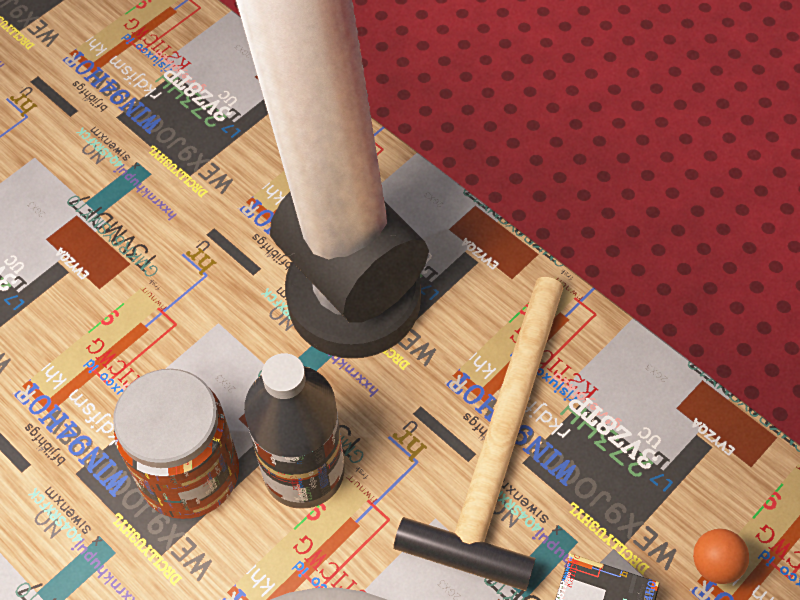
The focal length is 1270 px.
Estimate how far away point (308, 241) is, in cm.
100.9
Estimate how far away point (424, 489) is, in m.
1.049
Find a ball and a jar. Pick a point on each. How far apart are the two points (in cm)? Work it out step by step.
Ball: pixel (721, 556), depth ≈ 97.5 cm
Jar: pixel (176, 443), depth ≈ 94.3 cm
Difference across the image ≈ 42.4 cm
Depth difference = 97.5 - 94.3 = 3.2 cm
Total distance = √(difference across the image² + depth difference²) = √(42.4² + 3.2²) = 42.5 cm
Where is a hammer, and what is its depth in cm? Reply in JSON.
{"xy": [492, 464], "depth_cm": 103.2}
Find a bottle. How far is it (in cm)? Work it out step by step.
Location: (295, 432)
Edge pixels: (251, 438), (338, 423)
Size in the image = √((338 - 251)² + (438 - 423)²) = 88 px
Real size ≈ 6.6 cm
Depth = focal length · real size / size in the image = 1270 · 6.6 / 88 = 95.2 cm
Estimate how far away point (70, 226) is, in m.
1.183
